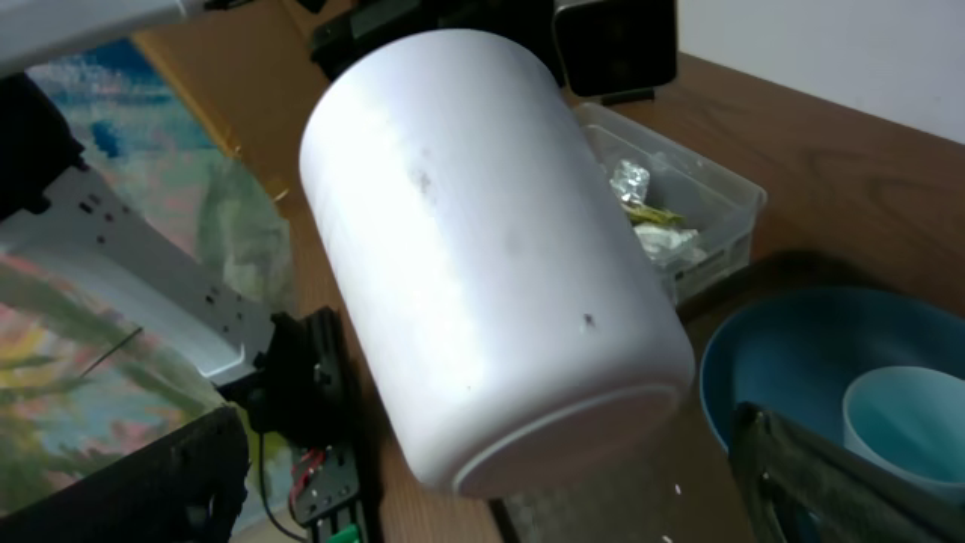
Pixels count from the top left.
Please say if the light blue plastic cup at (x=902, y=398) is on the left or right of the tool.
right
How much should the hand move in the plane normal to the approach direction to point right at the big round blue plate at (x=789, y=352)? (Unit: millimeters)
To line the gripper up with the big round blue plate at (x=789, y=352) in its own frame, it should move 270 mm right and 170 mm down.
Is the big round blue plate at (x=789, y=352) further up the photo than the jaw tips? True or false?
True.
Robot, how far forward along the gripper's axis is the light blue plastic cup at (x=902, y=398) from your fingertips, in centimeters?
About 18.3 cm along the axis.
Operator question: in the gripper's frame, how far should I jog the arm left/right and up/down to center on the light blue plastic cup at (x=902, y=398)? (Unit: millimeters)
Move the gripper 276 mm right and 137 mm down.
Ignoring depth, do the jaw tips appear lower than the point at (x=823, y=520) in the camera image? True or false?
False.
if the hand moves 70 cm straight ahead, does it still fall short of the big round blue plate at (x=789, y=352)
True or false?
false
